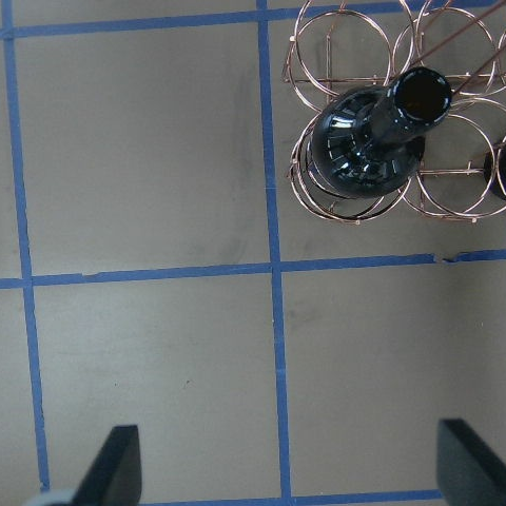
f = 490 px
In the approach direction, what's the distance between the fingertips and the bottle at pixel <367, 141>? Around 125mm to go.
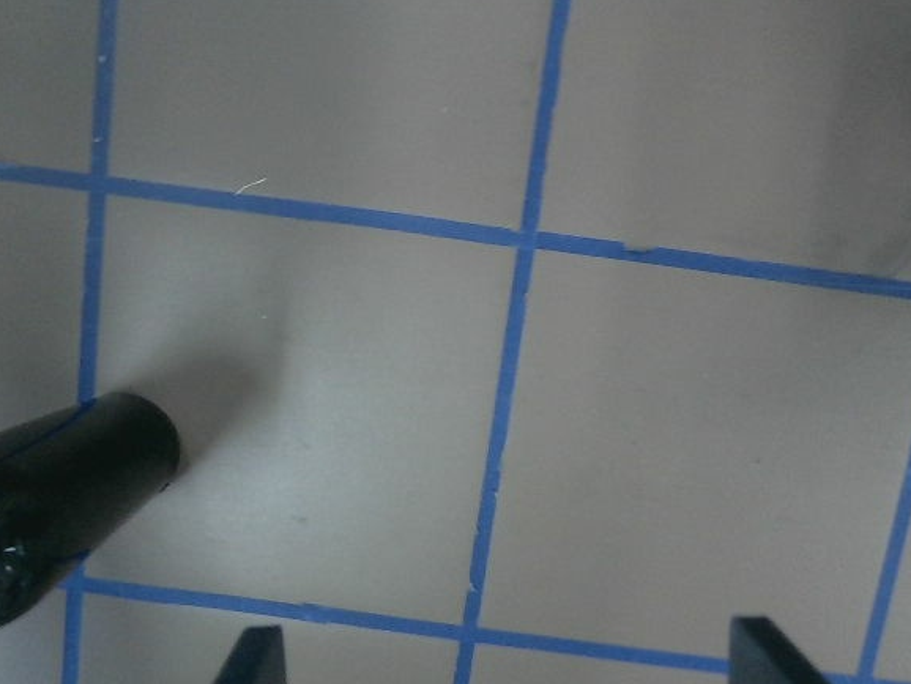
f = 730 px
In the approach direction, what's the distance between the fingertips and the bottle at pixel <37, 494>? Around 126mm to go.
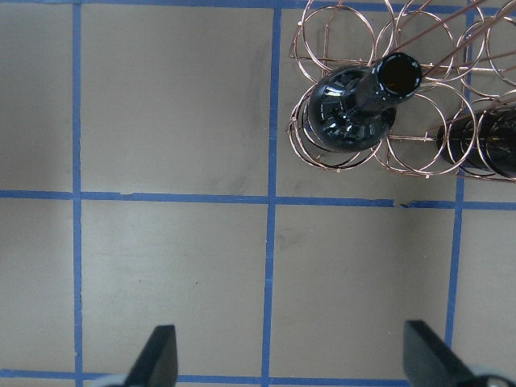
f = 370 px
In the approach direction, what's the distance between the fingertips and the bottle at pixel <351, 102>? Around 116mm to go.
